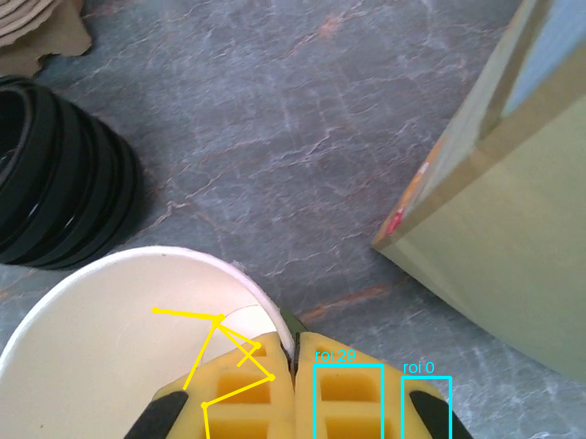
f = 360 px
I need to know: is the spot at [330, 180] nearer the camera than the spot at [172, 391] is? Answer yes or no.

No

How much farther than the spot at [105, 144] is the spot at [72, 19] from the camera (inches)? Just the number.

1.7

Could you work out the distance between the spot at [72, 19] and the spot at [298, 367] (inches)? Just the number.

10.2

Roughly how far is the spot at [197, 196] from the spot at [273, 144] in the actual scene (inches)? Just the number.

2.2

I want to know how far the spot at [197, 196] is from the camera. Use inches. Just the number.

8.6

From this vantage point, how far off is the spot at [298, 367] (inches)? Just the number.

2.9

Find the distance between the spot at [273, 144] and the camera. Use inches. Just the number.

8.6

